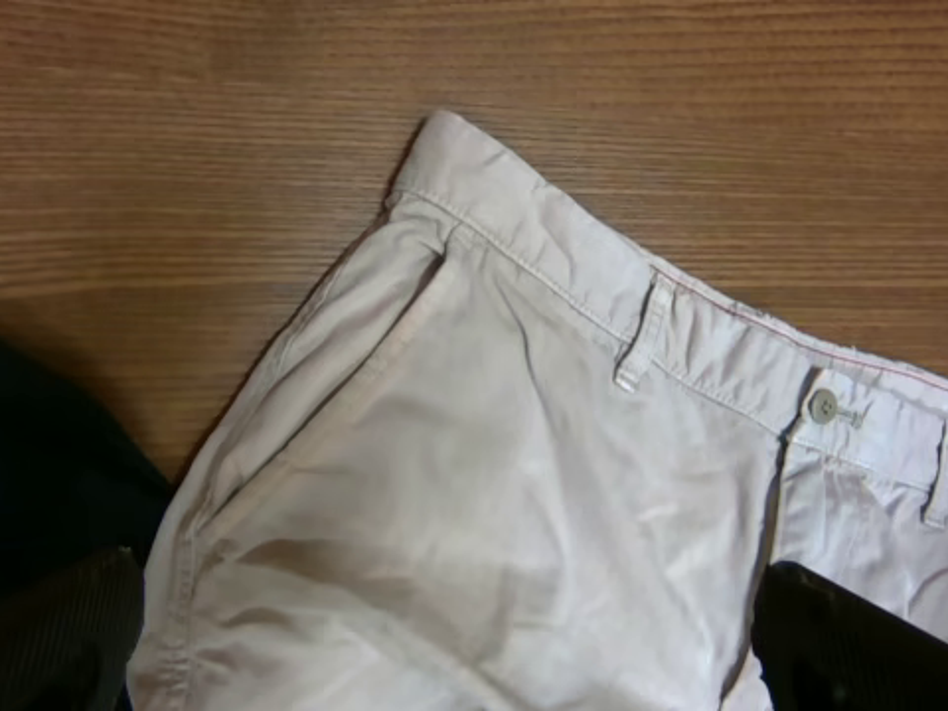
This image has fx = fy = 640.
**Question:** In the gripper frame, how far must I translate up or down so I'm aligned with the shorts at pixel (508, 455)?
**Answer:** down: 9.4 centimetres

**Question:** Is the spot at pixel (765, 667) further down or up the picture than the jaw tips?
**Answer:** down

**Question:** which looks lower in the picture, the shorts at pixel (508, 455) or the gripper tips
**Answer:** the gripper tips

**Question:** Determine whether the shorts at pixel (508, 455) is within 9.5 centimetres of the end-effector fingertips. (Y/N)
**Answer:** N

